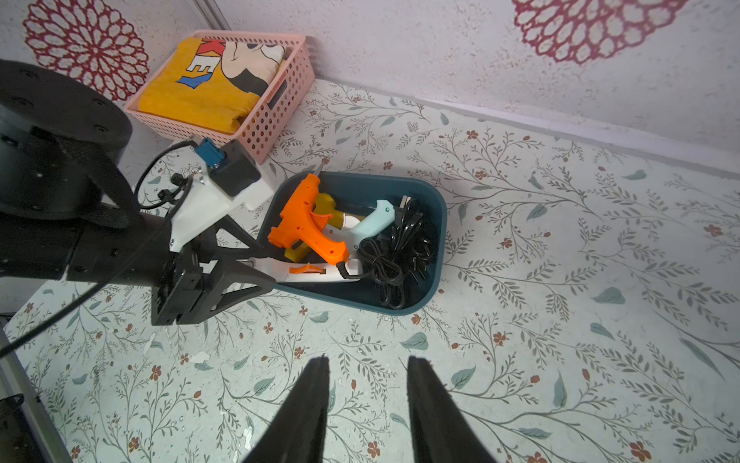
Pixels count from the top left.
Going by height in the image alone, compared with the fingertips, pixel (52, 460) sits lower.
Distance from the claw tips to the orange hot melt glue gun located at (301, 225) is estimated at 24.5 centimetres.
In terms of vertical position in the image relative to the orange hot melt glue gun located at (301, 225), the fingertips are further down.
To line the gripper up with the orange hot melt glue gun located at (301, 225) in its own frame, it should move 8.3 centimetres to the left and 5.4 centimetres down.
